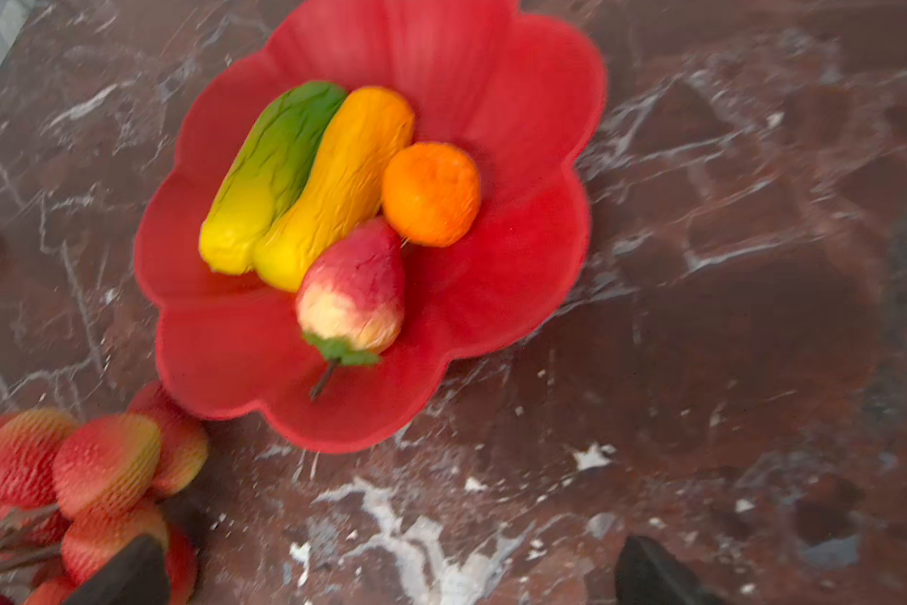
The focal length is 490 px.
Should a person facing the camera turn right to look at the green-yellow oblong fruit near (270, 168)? Yes.
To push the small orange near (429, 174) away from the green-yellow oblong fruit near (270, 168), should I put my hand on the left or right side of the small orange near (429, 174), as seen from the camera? Left.
